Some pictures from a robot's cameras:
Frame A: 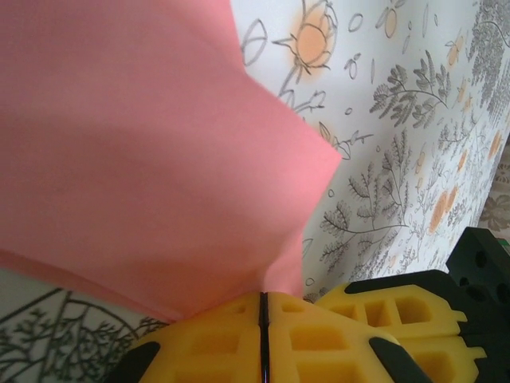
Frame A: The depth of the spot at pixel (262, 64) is 7.3 cm.
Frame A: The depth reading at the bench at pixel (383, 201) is 16.0 cm.
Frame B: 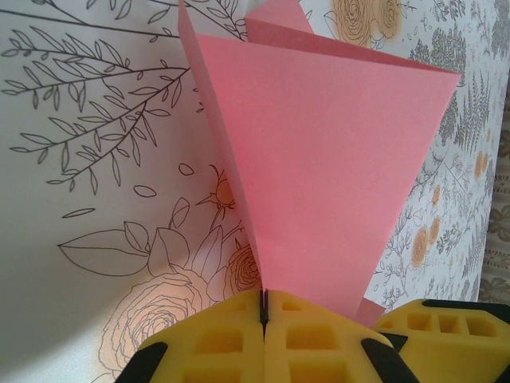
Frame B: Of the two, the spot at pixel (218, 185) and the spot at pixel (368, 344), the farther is the spot at pixel (218, 185).
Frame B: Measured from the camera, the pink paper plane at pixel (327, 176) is 10.6 cm away.
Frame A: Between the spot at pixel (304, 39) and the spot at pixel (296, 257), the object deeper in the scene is the spot at pixel (296, 257).
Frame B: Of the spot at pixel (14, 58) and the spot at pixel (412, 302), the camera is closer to the spot at pixel (14, 58).
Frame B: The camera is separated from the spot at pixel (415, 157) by 10.5 cm.
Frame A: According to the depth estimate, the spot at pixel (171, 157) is 6.2 cm from the camera.
